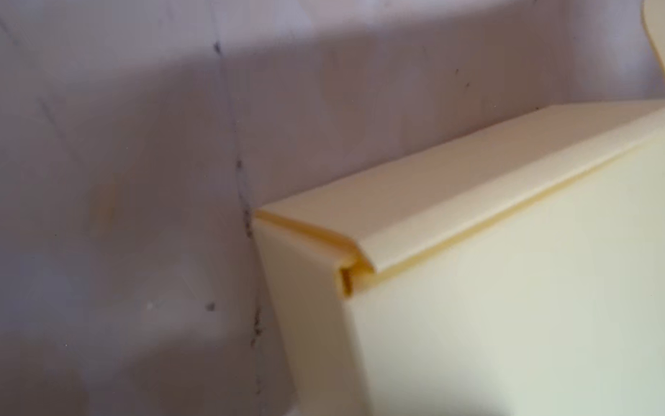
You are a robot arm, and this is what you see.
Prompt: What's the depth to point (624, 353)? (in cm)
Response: Its depth is about 10.8 cm.

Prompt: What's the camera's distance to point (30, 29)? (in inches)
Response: It's roughly 3.2 in from the lens.

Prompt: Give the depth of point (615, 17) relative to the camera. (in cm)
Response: Approximately 15.9 cm.

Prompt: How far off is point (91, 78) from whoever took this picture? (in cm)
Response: Somewhere near 8.6 cm.

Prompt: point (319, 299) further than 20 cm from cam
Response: no

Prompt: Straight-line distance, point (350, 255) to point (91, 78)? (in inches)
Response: I'd say 2.0 in.

